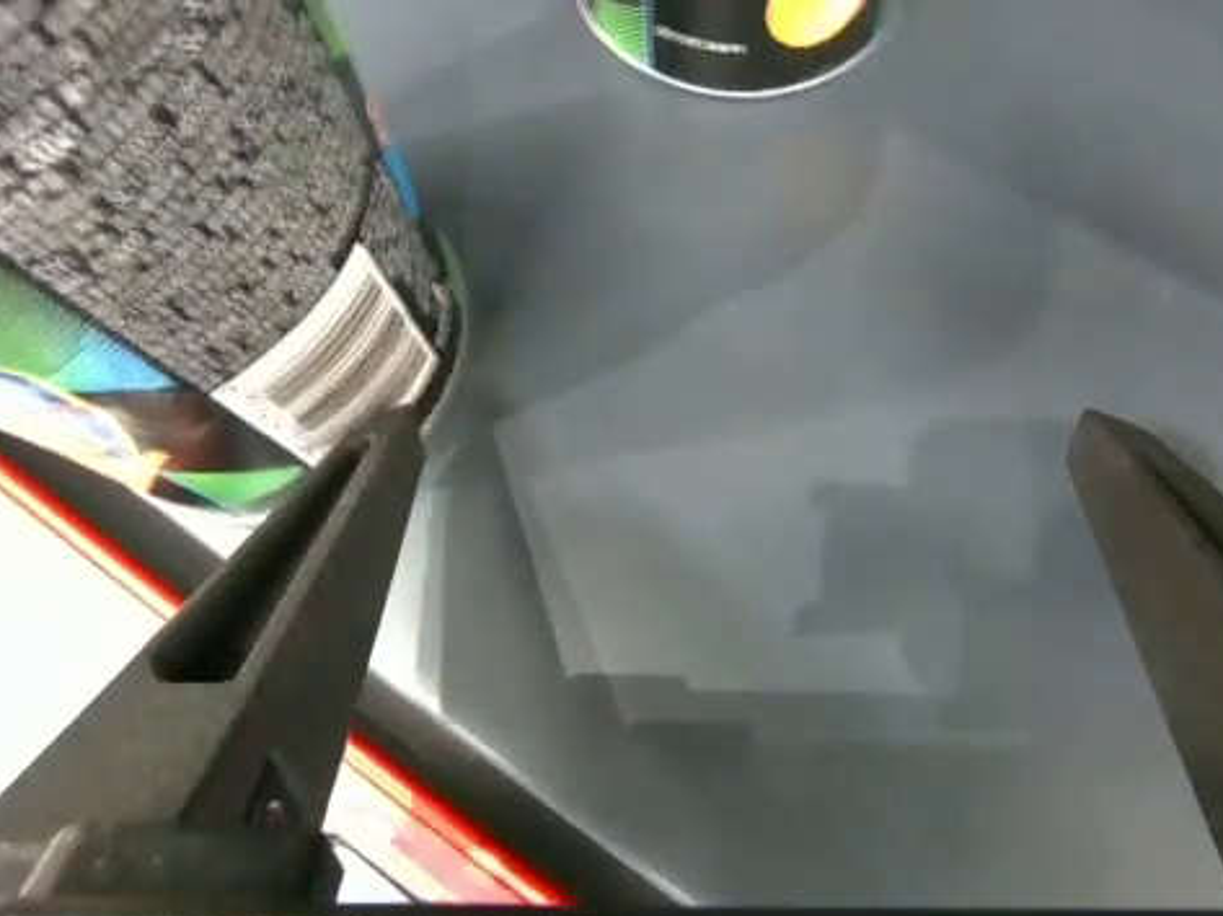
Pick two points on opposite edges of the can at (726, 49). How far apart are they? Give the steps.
Real size ≈ 5.2 cm
Opposite edges: (608, 49), (872, 49)
Size in the image = 872 - 608 = 264 px
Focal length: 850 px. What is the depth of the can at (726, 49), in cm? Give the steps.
Distance = focal length × real size / size in the image = 850 × 5.2 / 264 = 16.7 cm
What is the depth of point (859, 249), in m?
0.153
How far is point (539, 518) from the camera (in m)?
0.140
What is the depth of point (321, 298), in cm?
10.5
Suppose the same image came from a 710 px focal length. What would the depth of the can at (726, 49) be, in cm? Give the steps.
Distance = focal length × real size / size in the image = 710 × 5.2 / 264 = 14.0 cm
